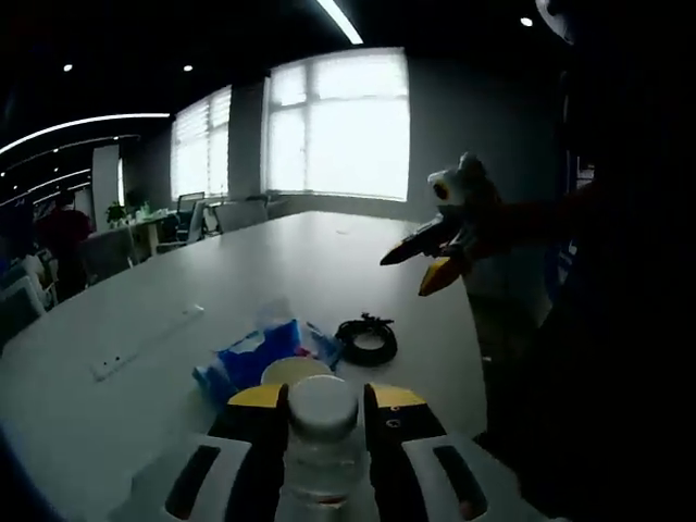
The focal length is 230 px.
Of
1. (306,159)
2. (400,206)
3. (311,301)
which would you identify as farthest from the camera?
(306,159)

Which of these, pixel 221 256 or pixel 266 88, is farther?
pixel 266 88

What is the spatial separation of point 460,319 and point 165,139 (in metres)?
5.50

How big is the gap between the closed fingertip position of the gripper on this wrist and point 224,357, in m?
0.22

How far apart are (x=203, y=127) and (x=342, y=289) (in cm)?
414.8

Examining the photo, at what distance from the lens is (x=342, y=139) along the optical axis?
2200mm

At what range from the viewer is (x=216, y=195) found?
10.518ft

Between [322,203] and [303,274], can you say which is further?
[322,203]

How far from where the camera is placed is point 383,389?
97mm

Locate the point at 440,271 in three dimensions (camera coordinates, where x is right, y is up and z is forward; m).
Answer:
(0.105, 0.004, 0.222)

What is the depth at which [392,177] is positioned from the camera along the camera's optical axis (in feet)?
7.01

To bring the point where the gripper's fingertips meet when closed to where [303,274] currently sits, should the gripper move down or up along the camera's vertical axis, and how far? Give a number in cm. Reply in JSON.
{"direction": "up", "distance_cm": 5.1}

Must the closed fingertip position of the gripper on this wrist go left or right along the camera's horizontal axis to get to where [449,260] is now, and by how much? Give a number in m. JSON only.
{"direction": "right", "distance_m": 0.121}

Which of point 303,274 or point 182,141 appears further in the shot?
point 182,141

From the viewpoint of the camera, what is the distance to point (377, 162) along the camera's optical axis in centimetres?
213.6

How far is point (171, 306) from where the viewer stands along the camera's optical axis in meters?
0.47

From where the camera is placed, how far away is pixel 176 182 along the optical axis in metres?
3.44

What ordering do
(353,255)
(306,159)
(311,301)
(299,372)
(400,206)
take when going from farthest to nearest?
1. (306,159)
2. (400,206)
3. (353,255)
4. (311,301)
5. (299,372)

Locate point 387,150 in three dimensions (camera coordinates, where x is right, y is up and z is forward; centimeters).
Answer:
(48.5, 125.0, 204.5)

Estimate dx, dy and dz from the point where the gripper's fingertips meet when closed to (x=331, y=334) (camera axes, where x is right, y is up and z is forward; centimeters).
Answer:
(-1.3, -5.7, 28.0)

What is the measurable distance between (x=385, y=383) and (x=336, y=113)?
2639 millimetres

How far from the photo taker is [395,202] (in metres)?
2.15

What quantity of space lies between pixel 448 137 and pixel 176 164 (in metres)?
4.60

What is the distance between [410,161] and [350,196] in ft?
2.44

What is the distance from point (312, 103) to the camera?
7.039 feet

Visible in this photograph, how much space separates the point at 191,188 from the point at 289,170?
2209 millimetres

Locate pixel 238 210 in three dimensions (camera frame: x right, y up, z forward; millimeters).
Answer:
(-722, 460, 1494)
